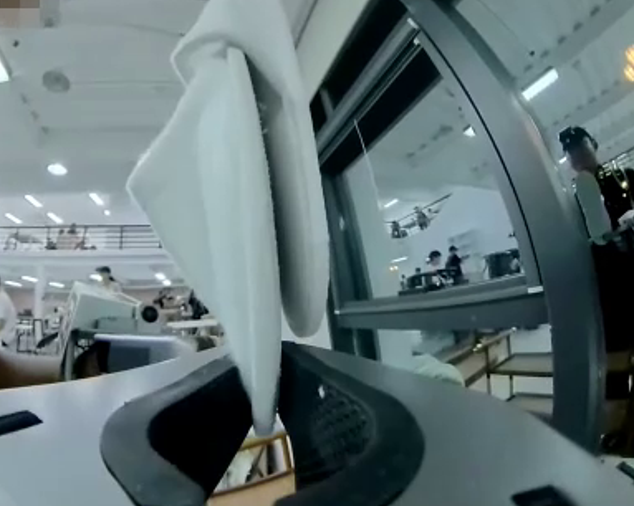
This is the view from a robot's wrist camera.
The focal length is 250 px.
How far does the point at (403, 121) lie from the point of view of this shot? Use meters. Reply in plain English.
In camera coordinates, the point at (403, 121) has a depth of 0.928 m.
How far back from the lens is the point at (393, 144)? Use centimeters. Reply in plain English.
The estimated depth of the point at (393, 144) from the camera is 99.8 cm.
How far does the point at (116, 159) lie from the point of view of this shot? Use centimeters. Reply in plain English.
Seen from the camera, the point at (116, 159) lies at a depth of 176.7 cm.
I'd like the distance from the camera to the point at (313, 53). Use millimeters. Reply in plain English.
The point at (313, 53) lies at roughly 1011 mm from the camera.
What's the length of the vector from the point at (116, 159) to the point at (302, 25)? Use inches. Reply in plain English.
The point at (116, 159) and the point at (302, 25) are 78.9 in apart.
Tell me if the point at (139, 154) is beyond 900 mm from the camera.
Yes
